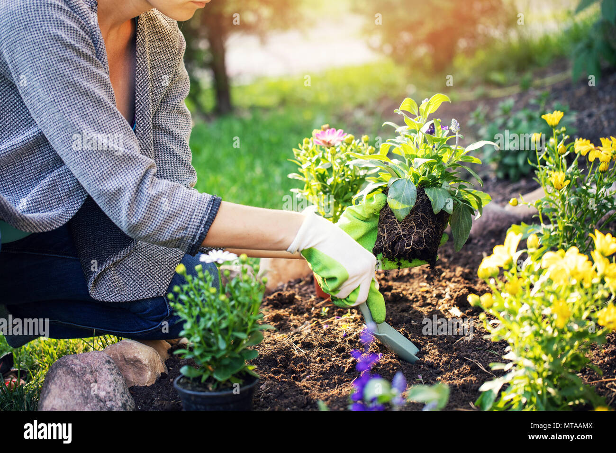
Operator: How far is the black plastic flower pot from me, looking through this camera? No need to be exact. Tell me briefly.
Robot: About 4 ft from the camera.
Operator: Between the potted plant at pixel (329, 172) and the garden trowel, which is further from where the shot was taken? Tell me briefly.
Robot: The potted plant is the farther one.
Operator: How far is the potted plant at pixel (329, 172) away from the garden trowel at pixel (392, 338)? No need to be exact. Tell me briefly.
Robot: Roughly 1 ft in a straight line.
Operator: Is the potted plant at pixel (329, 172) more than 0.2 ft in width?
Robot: Yes.
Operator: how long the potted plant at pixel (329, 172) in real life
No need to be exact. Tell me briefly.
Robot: I'd say 1 ft.
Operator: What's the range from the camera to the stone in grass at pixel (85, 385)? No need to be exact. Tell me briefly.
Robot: I'd say 4 ft.
